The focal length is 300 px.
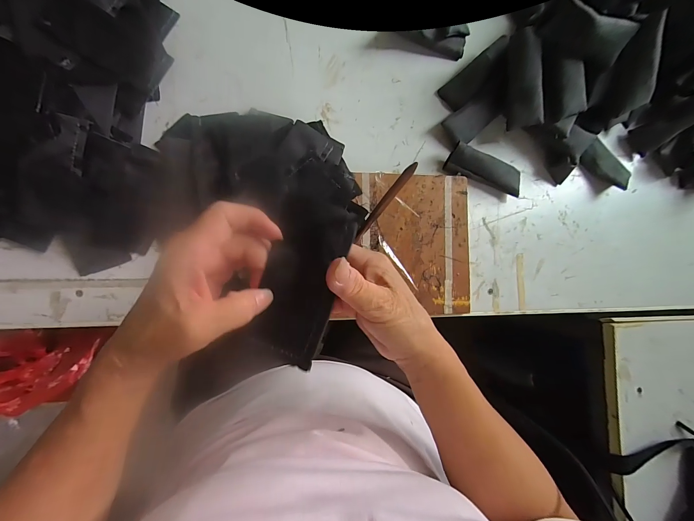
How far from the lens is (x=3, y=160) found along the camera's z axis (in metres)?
0.299

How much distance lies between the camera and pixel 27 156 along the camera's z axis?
29.7 cm

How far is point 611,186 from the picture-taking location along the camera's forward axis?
42.7cm

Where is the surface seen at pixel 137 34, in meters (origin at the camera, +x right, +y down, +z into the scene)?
(-0.239, -0.258, 0.344)

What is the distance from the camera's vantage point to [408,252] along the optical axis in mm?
376

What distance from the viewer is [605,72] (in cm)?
36.4

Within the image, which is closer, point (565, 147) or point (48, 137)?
point (48, 137)

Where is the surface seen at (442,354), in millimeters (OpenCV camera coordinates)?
(74, 73, 233)

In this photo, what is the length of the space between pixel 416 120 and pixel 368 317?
30.5 cm

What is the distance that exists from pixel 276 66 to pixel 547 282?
45.8 centimetres

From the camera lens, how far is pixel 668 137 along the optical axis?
0.417m

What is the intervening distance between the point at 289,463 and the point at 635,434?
1.557 ft

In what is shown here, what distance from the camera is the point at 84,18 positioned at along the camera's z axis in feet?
1.054

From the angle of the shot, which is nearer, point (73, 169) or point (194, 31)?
point (73, 169)

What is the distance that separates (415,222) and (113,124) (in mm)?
363

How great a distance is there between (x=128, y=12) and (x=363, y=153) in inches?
12.11

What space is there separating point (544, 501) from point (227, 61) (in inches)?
21.91

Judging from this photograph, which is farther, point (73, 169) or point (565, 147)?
point (565, 147)

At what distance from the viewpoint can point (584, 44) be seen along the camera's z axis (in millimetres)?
338

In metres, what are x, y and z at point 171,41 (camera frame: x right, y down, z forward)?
(-0.211, -0.263, 0.361)

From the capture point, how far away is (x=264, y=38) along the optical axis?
1.256 ft
